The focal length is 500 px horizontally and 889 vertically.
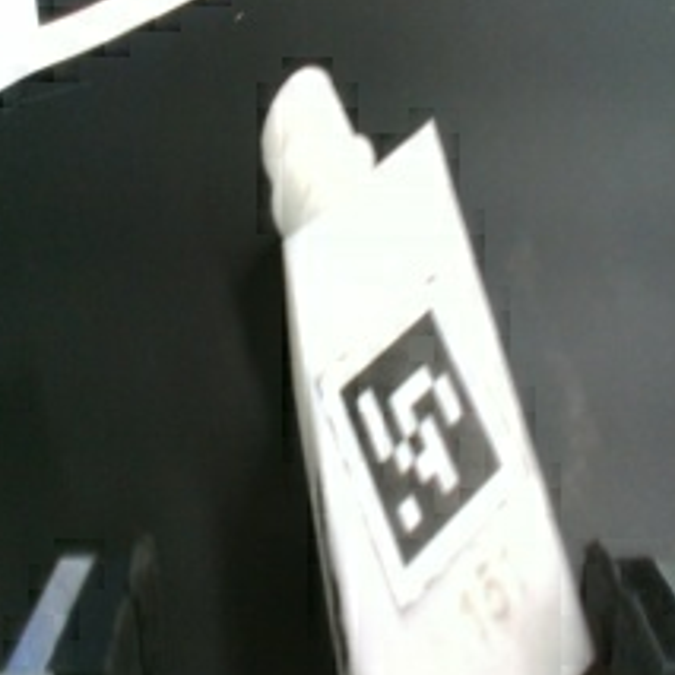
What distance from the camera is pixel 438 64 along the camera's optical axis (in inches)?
6.16

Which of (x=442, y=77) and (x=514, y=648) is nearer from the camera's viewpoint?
(x=514, y=648)

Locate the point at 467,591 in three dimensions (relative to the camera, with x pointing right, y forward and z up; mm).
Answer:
(20, 76, -22)

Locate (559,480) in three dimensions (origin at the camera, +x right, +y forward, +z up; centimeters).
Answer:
(5.2, 11.8, -1.9)

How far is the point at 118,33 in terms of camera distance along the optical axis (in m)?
0.157

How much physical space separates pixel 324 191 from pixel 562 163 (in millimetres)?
80

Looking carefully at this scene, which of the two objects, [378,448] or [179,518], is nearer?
[378,448]

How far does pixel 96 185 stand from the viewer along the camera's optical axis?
0.139 meters

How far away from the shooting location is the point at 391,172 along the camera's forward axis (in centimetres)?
9.9

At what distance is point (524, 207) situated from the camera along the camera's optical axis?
141 millimetres

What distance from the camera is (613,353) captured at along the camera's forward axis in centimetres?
12.8

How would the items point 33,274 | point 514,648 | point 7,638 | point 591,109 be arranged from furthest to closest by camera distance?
1. point 591,109
2. point 33,274
3. point 7,638
4. point 514,648

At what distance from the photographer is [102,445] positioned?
11.8 cm

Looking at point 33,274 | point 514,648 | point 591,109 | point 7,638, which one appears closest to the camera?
point 514,648

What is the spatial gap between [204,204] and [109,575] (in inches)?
2.96

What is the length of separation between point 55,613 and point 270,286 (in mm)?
71

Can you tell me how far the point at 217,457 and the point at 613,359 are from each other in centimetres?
10.0

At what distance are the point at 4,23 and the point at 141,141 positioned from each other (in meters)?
0.055

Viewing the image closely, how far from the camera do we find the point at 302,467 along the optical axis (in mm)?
117

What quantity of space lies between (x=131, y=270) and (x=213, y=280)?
2.2 cm

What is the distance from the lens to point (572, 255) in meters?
0.137

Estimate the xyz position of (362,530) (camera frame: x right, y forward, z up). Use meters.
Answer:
(0.004, 0.079, -0.017)

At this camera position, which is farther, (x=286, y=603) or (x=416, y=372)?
(x=286, y=603)
